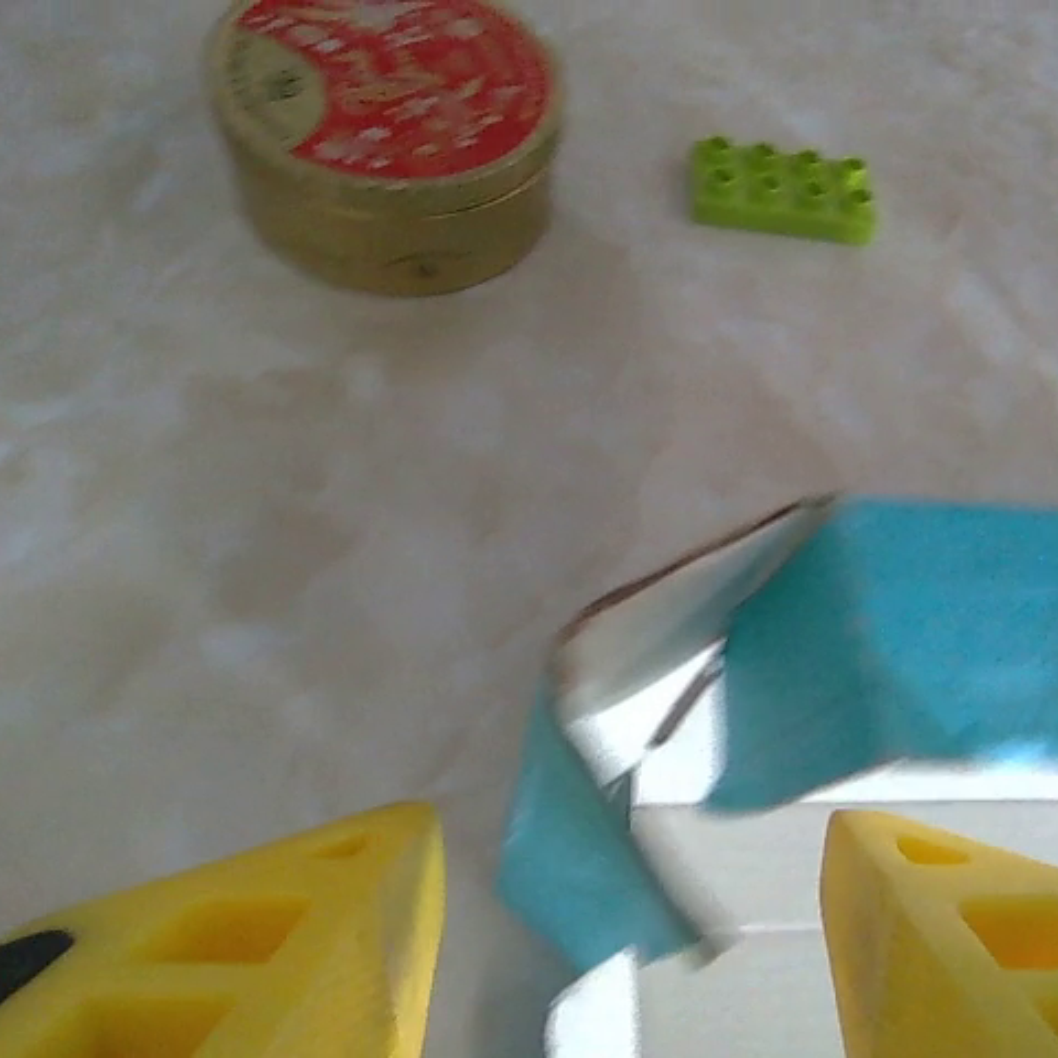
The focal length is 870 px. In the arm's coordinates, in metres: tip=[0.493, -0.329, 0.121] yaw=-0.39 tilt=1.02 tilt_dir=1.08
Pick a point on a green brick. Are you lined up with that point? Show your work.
Green brick: pixel (757, 188)
Where the gripper would land if lowered straight down: (555, 952)
Error right in the image ≈ 0.054 m
Error up in the image ≈ 0.227 m
Image right, in the arm's axes = (cos(yaw), sin(yaw)) = (cos(-0.39), sin(-0.39)) = (0.925, -0.380)
Image up, in the arm's axes = (-sin(yaw), cos(yaw)) = (0.380, 0.925)
Move = error right × image right + error up × image up = 0.054 × (0.925, -0.380) + 0.227 × (0.380, 0.925) = (0.136, 0.189) m
Target = tip + move = (0.493, -0.329) + (0.136, 0.189) = (0.629, -0.140) m
Distance to move = √(0.136² + 0.189²) = 0.233 m
Lined up (within 0.02 m)? 0.233 ≥ 0.02, so no
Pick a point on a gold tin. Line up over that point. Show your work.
Gold tin: pixel (389, 126)
Where the gripper would land if lowered straight down: (555, 952)
Error right in the image ≈ -0.058 m
Error up in the image ≈ 0.194 m
Image right, in the arm's axes = (cos(yaw), sin(yaw)) = (cos(-0.39), sin(-0.39)) = (0.925, -0.380)
Image up, in the arm's axes = (-sin(yaw), cos(yaw)) = (0.380, 0.925)
Move = error right × image right + error up × image up = -0.058 × (0.925, -0.380) + 0.194 × (0.380, 0.925) = (0.020, 0.201) m
Target = tip + move = (0.493, -0.329) + (0.020, 0.201) = (0.513, -0.128) m
Distance to move = √(0.020² + 0.201²) = 0.202 m
Lined up before the move (within 0.02 m)? 0.202 ≥ 0.02, so no
